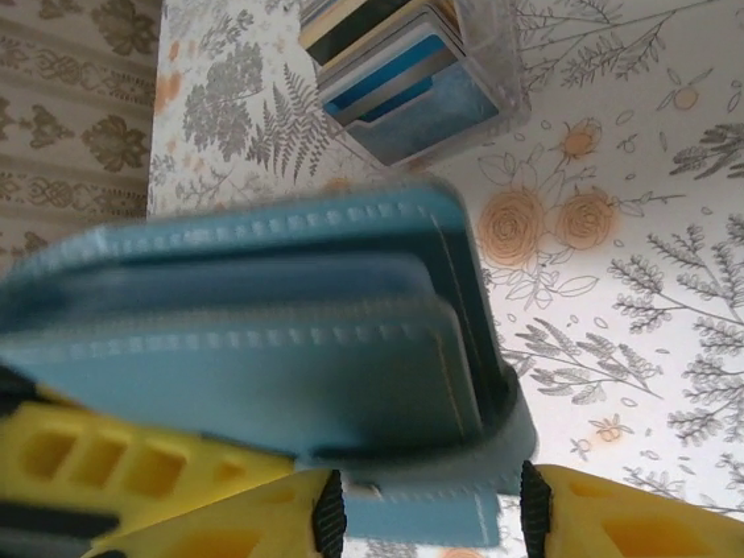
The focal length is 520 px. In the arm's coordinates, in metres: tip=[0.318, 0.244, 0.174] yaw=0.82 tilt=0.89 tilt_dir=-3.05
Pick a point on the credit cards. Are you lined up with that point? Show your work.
Credit cards: pixel (389, 63)
Spot straight below the gripper: (432, 490)
Gap right in the picture: about -0.107 m
Gap up in the picture: about 0.165 m
Picture right, in the arm's axes = (cos(yaw), sin(yaw)) = (cos(0.82), sin(0.82)) = (0.682, 0.731)
Picture up, in the arm's axes = (-sin(yaw), cos(yaw)) = (-0.731, 0.682)
Move = gap right * picture right + gap up * picture up = -0.107 * (0.682, 0.731) + 0.165 * (-0.731, 0.682) = (-0.194, 0.034) m
Goal = tip + move = (0.318, 0.244) + (-0.194, 0.034) = (0.124, 0.278) m
Length of the move = sqrt((-0.194)^2 + 0.034^2) = 0.197 m
Lined up (within 0.02 m)? 0.197 >= 0.02, so no
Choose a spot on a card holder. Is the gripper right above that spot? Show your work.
Card holder: pixel (264, 360)
Spot straight below the gripper: (432, 490)
Gap right in the picture: about -0.001 m
Gap up in the picture: about 0.024 m
Picture right, in the arm's axes = (cos(yaw), sin(yaw)) = (cos(0.82), sin(0.82)) = (0.682, 0.731)
Picture up, in the arm's axes = (-sin(yaw), cos(yaw)) = (-0.731, 0.682)
Move = gap right * picture right + gap up * picture up = -0.001 * (0.682, 0.731) + 0.024 * (-0.731, 0.682) = (-0.018, 0.016) m
Goal = tip + move = (0.318, 0.244) + (-0.018, 0.016) = (0.300, 0.260) m
Length of the move = sqrt((-0.018)^2 + 0.016^2) = 0.024 m
Lined up (within 0.02 m)? 0.024 >= 0.02, so no
